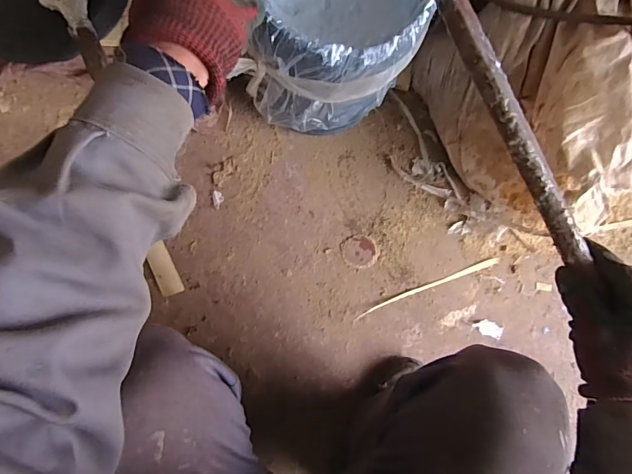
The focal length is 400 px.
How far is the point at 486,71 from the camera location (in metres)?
0.356

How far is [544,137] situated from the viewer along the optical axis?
56.7cm

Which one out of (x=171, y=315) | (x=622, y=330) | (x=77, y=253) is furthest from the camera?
(x=171, y=315)

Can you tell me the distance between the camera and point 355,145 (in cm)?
74.7

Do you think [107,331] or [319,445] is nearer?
[107,331]

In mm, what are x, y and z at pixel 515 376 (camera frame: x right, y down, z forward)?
(177, 124, 358)

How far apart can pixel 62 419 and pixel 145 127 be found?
18.7 centimetres

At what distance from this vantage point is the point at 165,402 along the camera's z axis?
33.0 centimetres

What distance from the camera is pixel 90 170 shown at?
0.257 meters

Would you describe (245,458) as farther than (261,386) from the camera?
No

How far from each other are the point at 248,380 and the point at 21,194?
1.897 feet

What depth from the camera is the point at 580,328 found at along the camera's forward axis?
39.4 cm

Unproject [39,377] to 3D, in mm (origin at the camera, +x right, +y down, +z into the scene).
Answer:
(-153, 78, 224)

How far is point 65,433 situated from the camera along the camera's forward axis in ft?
0.883

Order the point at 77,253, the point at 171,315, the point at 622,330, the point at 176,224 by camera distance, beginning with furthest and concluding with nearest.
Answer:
the point at 171,315 > the point at 622,330 > the point at 176,224 > the point at 77,253

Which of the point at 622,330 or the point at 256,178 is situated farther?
the point at 256,178

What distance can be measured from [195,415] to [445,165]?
1.973ft

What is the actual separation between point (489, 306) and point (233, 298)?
0.485 metres

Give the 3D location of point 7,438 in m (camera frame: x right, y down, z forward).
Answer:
(-0.175, 0.115, 0.229)

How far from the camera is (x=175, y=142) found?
0.308m

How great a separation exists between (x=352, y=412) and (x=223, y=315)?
299mm

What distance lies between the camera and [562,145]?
540 millimetres

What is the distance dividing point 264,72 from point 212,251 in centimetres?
36.1
